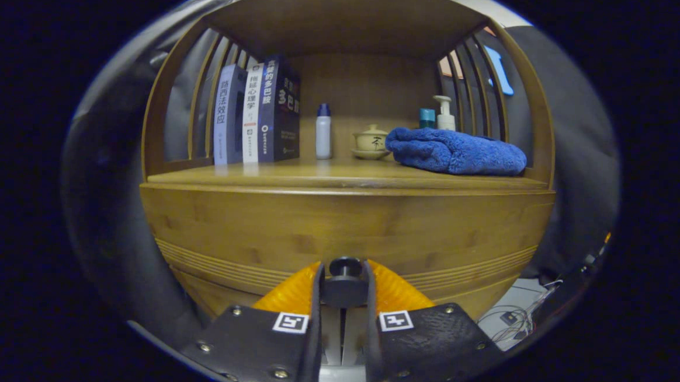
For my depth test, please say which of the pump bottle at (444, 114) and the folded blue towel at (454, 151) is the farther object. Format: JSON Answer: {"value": "pump bottle"}
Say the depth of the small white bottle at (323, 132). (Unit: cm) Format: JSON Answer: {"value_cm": 37.5}
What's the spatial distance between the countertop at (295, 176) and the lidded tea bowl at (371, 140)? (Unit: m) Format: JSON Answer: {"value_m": 0.254}
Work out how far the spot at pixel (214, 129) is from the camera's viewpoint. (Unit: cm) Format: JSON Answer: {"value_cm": 29.1}
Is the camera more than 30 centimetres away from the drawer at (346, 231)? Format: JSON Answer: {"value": false}
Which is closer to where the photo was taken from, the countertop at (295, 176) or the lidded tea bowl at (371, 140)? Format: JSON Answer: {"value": "countertop"}
